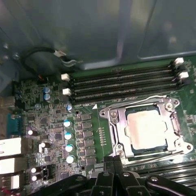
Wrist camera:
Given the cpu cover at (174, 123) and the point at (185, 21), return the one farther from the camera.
The cpu cover at (174, 123)
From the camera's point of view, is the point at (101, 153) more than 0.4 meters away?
Nope
